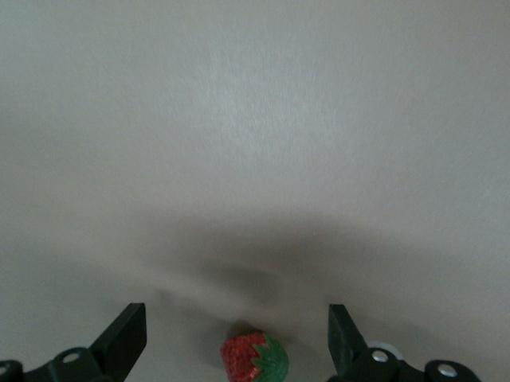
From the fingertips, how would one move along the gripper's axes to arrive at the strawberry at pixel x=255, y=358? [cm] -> Go 0.9 cm to the right, 2.0 cm down and 1.1 cm back.
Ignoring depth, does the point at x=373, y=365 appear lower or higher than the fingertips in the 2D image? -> The point at x=373, y=365 is lower in the 2D image.
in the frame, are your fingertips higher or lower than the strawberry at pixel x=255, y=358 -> In the frame, the fingertips appear higher than the strawberry at pixel x=255, y=358.
